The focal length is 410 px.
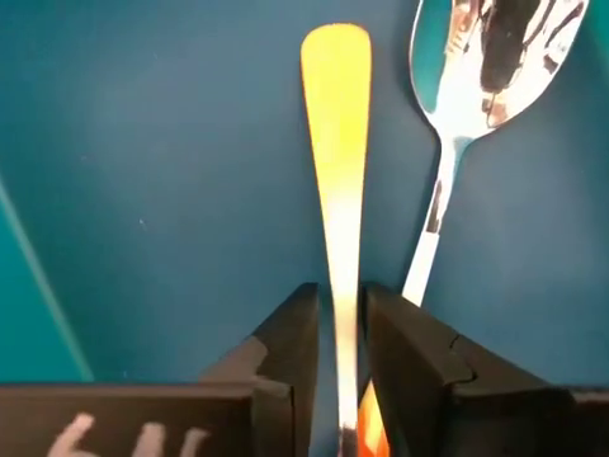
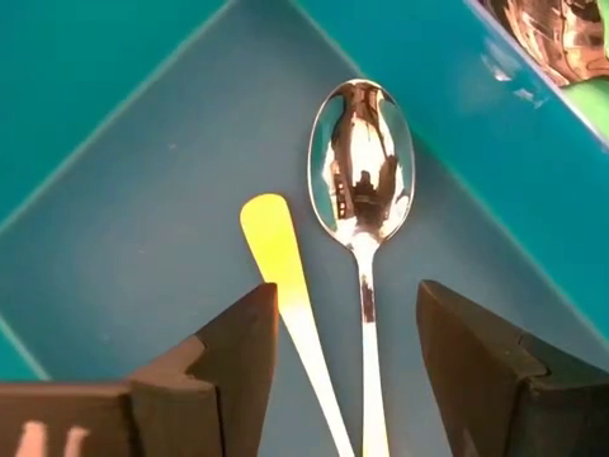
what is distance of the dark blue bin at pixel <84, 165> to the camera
Its depth is about 0.158 m.
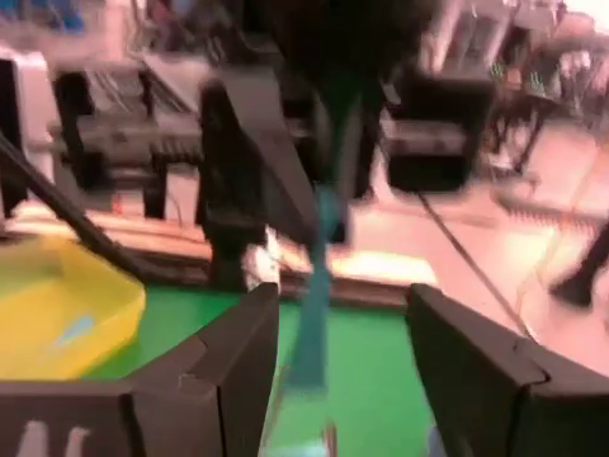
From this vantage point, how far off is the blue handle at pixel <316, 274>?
I'd say 0.138 m.
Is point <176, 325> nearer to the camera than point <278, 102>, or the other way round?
Should be point <278, 102>.
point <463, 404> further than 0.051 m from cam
yes
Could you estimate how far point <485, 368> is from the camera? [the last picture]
Around 0.072 m.
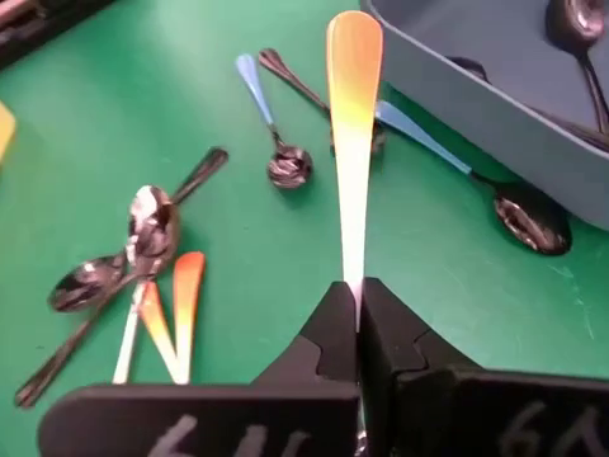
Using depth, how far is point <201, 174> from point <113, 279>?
It's about 0.106 m.
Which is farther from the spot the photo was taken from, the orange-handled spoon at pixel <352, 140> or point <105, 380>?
Probably point <105, 380>.
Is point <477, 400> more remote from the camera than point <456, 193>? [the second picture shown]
no
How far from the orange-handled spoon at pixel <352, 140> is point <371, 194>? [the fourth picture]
It comes to 0.184 m.
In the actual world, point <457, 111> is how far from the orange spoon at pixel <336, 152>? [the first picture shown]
Around 0.031 m.
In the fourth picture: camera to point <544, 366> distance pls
The depth is 0.224 m.
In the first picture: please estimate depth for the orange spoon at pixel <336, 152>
That's 0.106 m.
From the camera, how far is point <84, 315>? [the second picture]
Roughly 0.158 m.
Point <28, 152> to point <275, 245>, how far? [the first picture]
Close to 0.081 m.
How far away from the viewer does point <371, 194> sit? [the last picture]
Somewhere near 0.300 m.
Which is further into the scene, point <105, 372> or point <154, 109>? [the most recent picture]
That would be point <154, 109>.
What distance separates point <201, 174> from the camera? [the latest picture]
The camera is 0.336 m from point <201, 174>.
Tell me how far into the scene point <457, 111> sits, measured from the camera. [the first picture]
I'd say 0.101 m.
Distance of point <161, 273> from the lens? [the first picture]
0.120 m.
